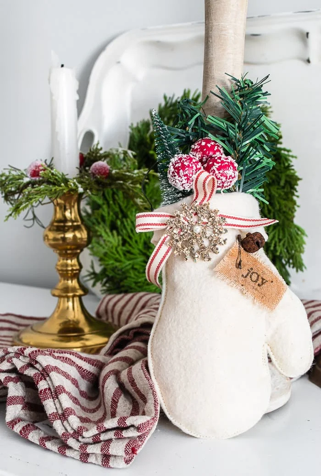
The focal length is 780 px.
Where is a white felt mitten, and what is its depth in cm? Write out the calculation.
Position in the image: (218, 329)
Opposite edges: (201, 173), (230, 436)
Size in the image = sqrt((230 - 201)^2 + (436 - 173)^2) = 265 px
Actual size ≈ 19.7 cm
Depth = focal length * actual size / size in the image = 780 * 19.7 / 265 = 58.0 cm
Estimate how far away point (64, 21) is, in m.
1.001
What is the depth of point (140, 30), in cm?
90.8
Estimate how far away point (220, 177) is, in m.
0.579
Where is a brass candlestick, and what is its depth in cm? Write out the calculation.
Position in the image: (68, 289)
Opposite edges: (68, 193), (68, 349)
Size in the image = 349 - 193 = 156 px
Actual size ≈ 15.1 cm
Depth = focal length * actual size / size in the image = 780 * 15.1 / 156 = 75.5 cm
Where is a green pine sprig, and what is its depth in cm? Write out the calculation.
Position in the image: (246, 132)
Opposite edges: (240, 79), (257, 198)
Size in the image = sqrt((257 - 240)^2 + (198 - 79)^2) = 120 px
Actual size ≈ 9.3 cm
Depth = focal length * actual size / size in the image = 780 * 9.3 / 120 = 60.5 cm
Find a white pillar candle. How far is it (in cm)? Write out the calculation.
Position in the image: (64, 118)
Opposite edges: (52, 52), (70, 177)
Size in the image = sqrt((70 - 52)^2 + (177 - 52)^2) = 126 px
Actual size ≈ 12.3 cm
Depth = focal length * actual size / size in the image = 780 * 12.3 / 126 = 76.1 cm
